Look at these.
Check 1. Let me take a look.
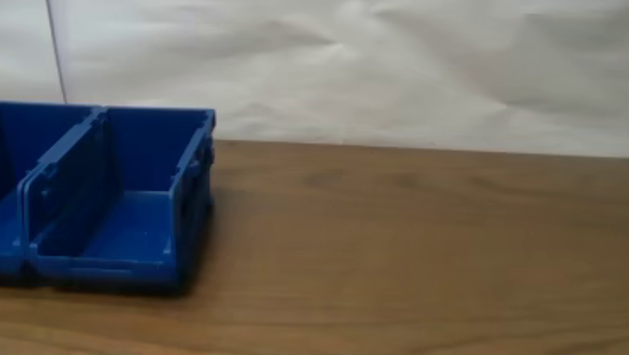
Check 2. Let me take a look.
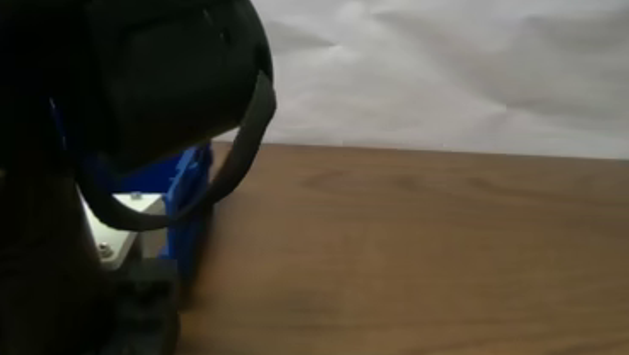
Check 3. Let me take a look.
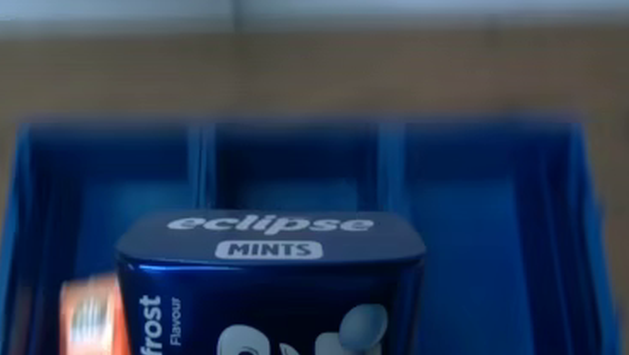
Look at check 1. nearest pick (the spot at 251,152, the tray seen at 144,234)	the tray seen at 144,234
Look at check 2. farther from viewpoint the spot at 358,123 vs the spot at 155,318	the spot at 358,123
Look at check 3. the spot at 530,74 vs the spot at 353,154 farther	the spot at 530,74
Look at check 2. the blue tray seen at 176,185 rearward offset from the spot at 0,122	0.213 metres
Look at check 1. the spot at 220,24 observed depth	0.539 metres
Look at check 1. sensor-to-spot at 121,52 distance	0.554 metres
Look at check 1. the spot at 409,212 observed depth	0.498 metres
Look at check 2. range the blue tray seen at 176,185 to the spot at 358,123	0.271 metres
